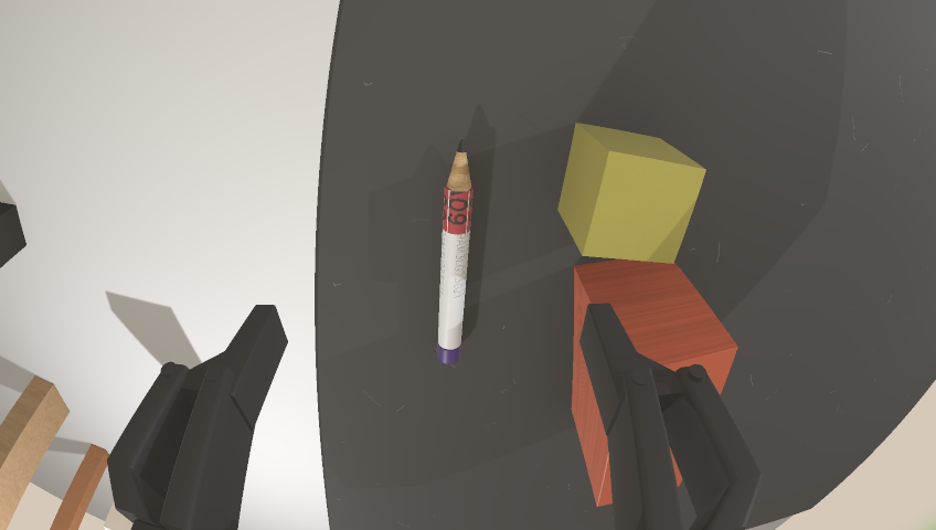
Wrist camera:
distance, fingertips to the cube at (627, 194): 0.07 meters
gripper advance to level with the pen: 0.05 meters
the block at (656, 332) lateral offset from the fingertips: right: 0.08 meters
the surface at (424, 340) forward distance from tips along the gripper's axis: 0.06 meters
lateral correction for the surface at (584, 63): right
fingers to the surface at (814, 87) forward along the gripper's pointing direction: 0.07 meters
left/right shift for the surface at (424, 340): left: 0.01 meters
